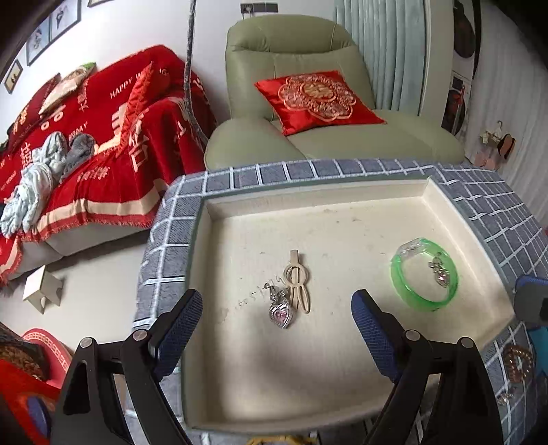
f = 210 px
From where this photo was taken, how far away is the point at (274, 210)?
23.4 centimetres

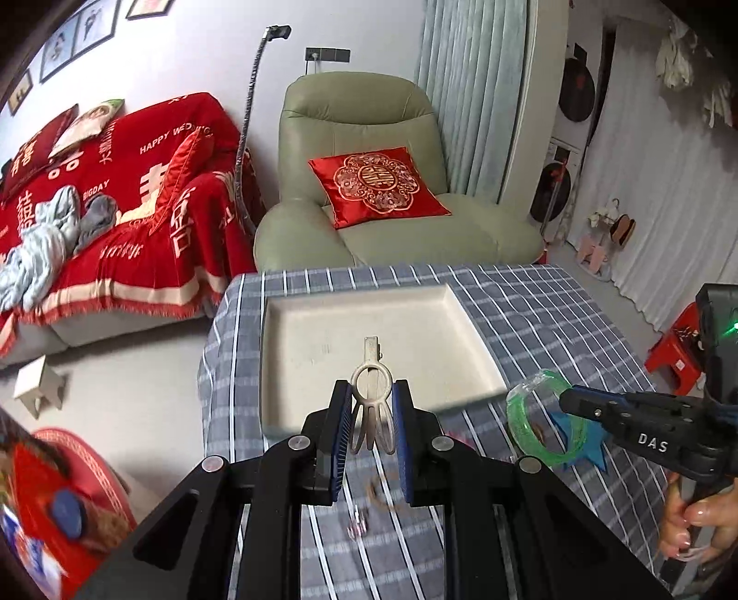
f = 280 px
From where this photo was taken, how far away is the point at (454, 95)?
106.7 centimetres

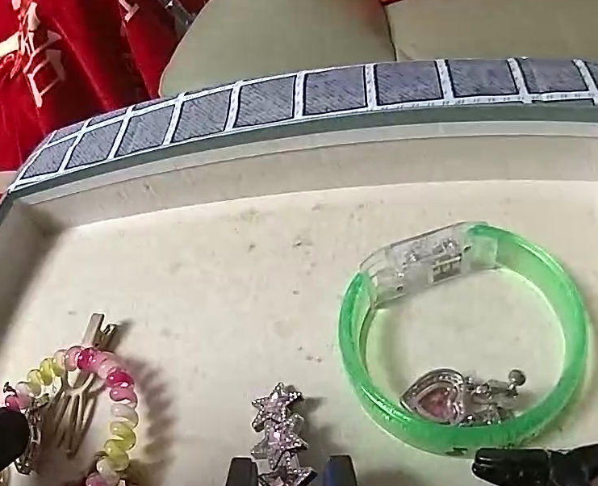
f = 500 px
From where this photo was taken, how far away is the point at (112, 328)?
18.6 centimetres

